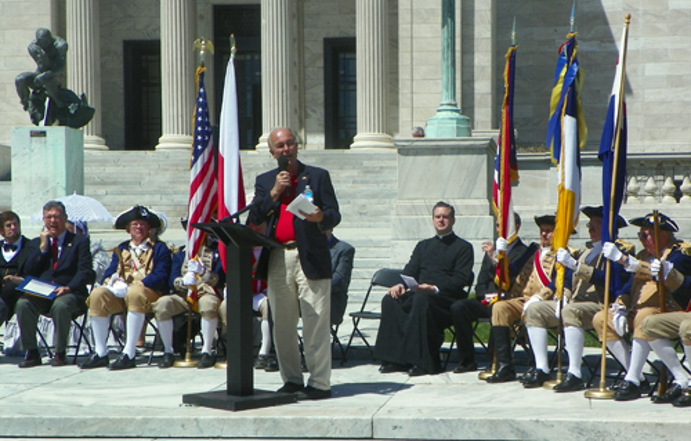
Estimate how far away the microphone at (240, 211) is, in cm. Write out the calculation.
Opposite edges: (220, 222), (256, 200)
Real size across the line of sight ≈ 33.1 cm
Size in pixels = √((256 − 220)² + (222 − 200)²) = 42 px
Focal length ≈ 1000 px
Distance = focal length × real size ÷ size in pixels = 1000 × 33.1 ÷ 42 = 788.1 cm
